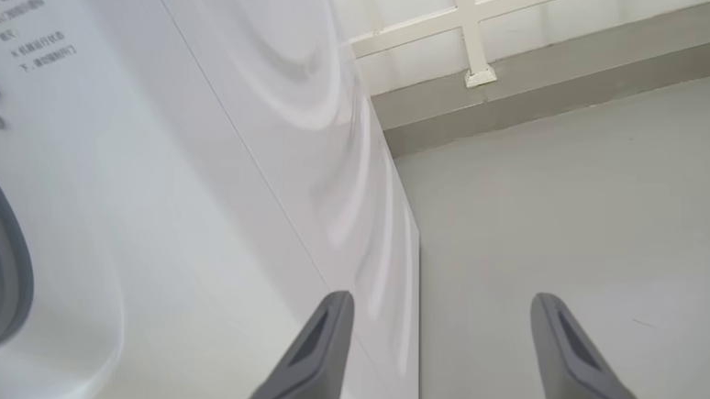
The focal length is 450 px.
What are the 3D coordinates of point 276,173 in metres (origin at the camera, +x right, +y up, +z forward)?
(-0.053, 0.016, 0.326)

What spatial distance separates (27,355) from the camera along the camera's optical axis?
383 millimetres

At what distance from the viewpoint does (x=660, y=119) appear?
2.736 ft

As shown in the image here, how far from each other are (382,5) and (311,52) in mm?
704

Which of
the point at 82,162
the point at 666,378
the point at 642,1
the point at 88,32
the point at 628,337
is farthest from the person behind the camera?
the point at 642,1

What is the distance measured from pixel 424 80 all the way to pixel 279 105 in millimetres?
924

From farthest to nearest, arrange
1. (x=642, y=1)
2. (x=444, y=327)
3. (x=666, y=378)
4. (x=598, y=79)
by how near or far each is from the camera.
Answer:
1. (x=642, y=1)
2. (x=598, y=79)
3. (x=444, y=327)
4. (x=666, y=378)

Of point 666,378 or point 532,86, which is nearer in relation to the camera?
point 666,378

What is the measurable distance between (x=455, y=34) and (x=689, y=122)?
56.6 centimetres

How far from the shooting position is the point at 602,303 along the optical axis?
0.533 meters

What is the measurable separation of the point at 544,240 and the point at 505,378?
26.0 cm

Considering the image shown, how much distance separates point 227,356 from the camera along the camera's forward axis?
12.91 inches

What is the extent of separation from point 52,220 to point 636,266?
628 millimetres

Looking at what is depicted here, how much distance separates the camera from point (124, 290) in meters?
0.301

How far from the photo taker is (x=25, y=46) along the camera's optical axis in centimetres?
22.4

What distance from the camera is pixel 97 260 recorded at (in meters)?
0.305

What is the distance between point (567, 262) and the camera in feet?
2.027

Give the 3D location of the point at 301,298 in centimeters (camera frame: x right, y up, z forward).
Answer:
(-3.7, -6.8, 30.9)

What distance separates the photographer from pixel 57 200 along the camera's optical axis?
291 millimetres

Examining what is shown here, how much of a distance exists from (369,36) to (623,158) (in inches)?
25.21

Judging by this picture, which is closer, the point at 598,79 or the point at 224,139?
the point at 224,139

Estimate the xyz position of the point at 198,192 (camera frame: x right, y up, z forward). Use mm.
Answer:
(-81, 2, 255)

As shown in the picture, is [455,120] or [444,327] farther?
[455,120]
